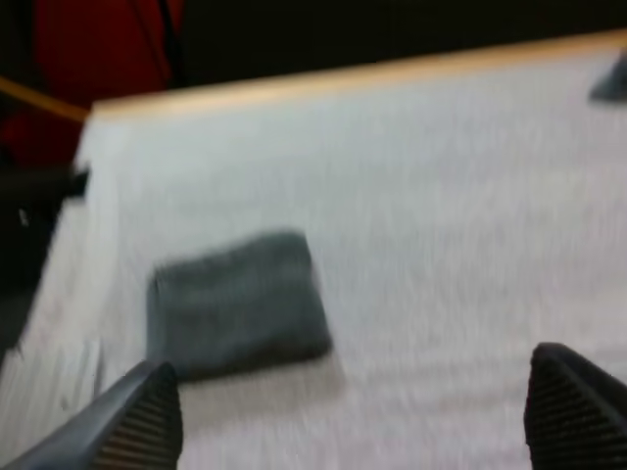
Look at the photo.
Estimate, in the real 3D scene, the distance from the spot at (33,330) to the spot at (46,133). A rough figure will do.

789 mm

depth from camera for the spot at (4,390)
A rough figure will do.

466 mm

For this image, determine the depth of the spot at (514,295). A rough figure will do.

504 mm

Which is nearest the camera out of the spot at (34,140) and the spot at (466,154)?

the spot at (466,154)

